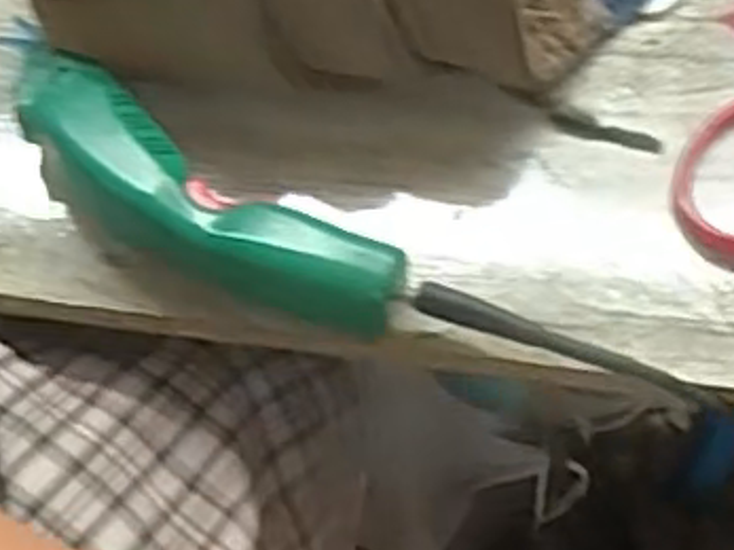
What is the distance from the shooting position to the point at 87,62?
0.559 metres

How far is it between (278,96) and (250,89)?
1.4cm

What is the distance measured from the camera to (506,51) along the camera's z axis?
1.771 ft

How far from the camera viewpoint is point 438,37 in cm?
53.4

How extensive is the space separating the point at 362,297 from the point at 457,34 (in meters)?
0.132

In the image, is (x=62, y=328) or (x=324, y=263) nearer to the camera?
(x=324, y=263)

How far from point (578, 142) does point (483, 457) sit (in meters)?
0.432

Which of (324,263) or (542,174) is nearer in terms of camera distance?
(324,263)

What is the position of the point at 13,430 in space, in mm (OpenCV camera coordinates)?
(-146, 64, 497)

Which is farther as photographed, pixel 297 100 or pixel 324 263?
pixel 297 100

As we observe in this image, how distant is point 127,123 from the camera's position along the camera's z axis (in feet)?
1.718

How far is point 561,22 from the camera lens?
1.880ft

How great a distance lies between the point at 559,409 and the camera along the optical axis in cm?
99.8

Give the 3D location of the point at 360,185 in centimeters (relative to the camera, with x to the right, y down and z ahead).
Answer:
(-0.3, -4.2, 55.9)

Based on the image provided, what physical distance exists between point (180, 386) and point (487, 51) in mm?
205

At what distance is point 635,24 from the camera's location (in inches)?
23.57

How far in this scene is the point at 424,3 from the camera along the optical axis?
519mm

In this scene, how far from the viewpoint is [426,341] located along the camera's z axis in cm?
50.1

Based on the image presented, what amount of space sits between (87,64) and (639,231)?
0.266m

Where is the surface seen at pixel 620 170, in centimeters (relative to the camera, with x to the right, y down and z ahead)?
(11.9, -4.9, 55.2)

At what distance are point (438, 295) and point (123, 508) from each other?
0.155m
